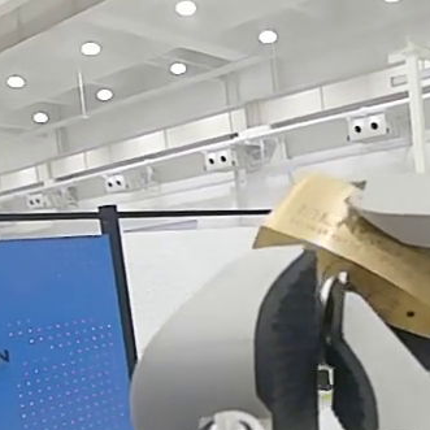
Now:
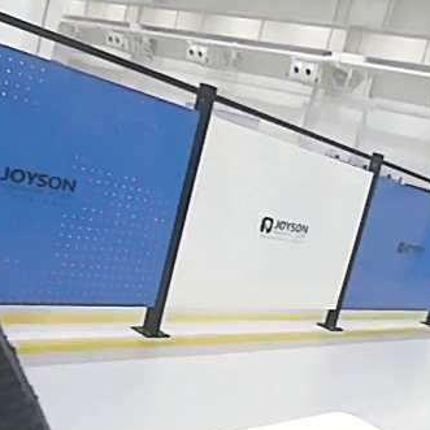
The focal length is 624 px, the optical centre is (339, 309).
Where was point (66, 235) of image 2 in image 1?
[22, 407]
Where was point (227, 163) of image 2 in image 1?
[160, 274]
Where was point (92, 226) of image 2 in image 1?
[46, 388]
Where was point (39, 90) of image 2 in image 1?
out of view
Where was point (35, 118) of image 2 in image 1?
out of view
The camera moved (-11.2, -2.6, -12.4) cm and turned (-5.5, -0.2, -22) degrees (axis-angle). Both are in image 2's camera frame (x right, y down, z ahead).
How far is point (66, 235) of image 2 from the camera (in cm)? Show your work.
Same point in image 1: (22, 407)
Lens distortion: too large to triangulate
Estimated depth ~ 241.0 cm
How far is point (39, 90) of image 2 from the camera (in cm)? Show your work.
Same point in image 1: out of view, so can't triangulate
Estimated depth ~ 213.2 cm
